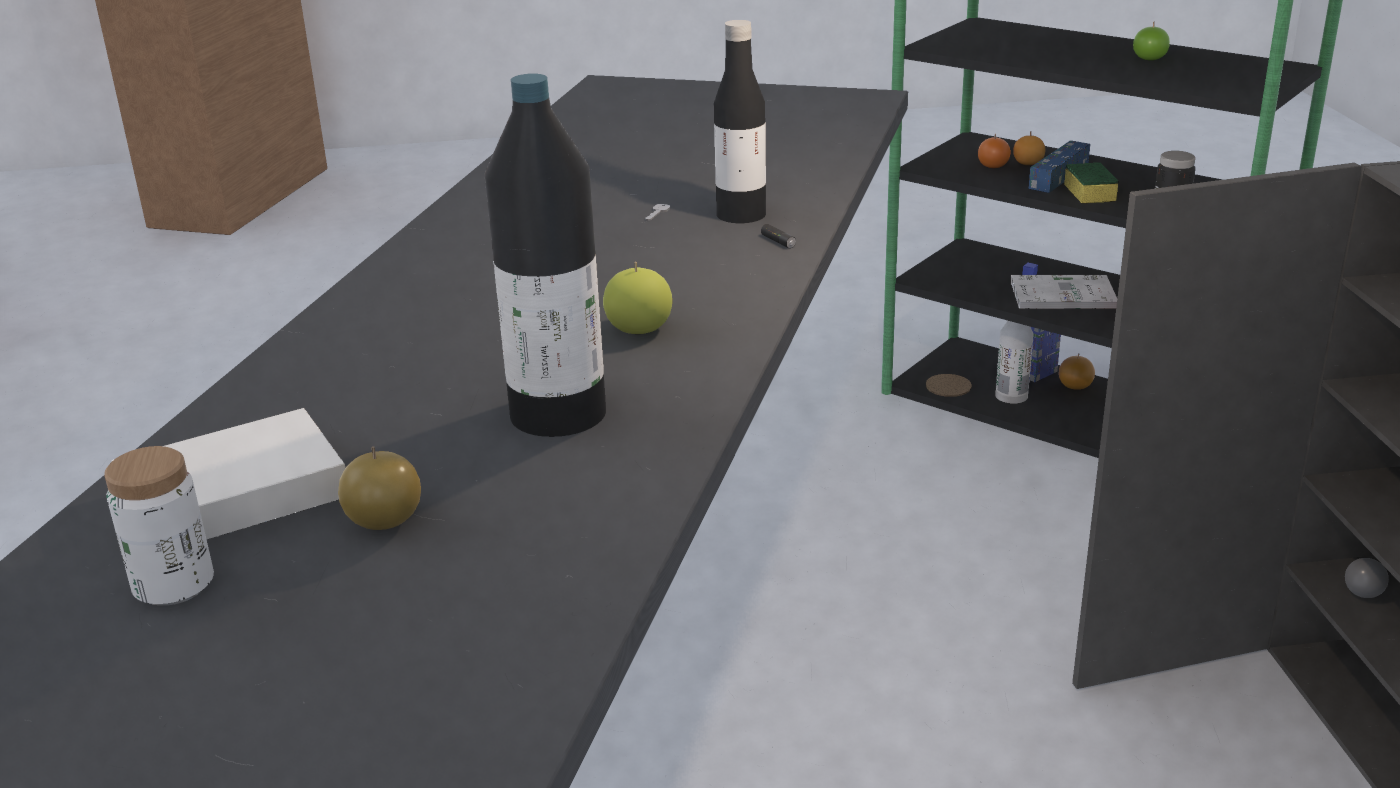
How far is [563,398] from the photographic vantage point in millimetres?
1265

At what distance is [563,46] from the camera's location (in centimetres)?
443.5

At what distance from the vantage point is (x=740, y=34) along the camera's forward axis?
1628mm

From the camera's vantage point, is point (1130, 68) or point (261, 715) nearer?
point (261, 715)

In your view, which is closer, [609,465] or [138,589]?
[138,589]

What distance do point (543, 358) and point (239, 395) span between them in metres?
0.328

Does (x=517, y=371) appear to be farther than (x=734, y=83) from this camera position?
No

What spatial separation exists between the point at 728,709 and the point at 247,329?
68.66 inches

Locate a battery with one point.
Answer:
[778, 236]

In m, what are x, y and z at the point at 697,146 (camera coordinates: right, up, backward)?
(-0.003, 0.339, -1.975)

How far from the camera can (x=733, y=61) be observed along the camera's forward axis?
1.643m

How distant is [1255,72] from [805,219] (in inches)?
44.77

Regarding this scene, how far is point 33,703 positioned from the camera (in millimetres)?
982

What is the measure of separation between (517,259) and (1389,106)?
12.499 ft

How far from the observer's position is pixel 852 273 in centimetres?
352.3

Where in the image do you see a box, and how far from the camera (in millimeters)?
[261,471], 1180 millimeters

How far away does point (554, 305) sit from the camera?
1223mm

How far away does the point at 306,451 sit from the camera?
3.960ft

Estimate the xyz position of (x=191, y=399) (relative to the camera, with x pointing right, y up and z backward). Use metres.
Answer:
(-1.074, -0.012, -3.046)
